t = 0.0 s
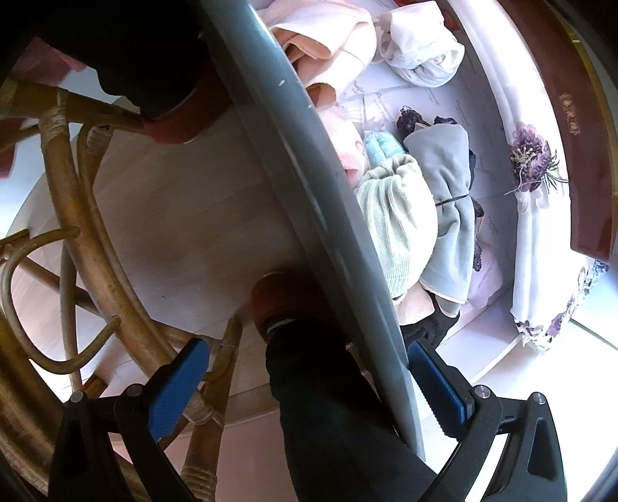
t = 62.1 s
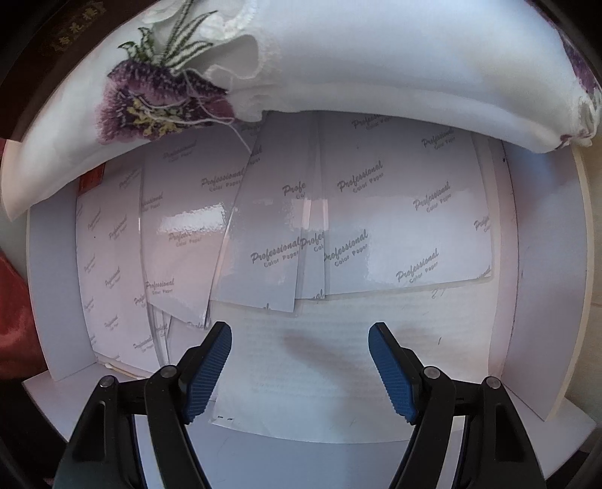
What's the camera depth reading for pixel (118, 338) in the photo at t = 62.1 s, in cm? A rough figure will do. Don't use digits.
Eighteen centimetres
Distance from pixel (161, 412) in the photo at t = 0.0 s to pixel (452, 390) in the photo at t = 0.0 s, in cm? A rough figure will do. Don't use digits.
Ten centimetres
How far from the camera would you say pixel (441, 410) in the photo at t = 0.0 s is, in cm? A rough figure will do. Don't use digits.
Seven centimetres
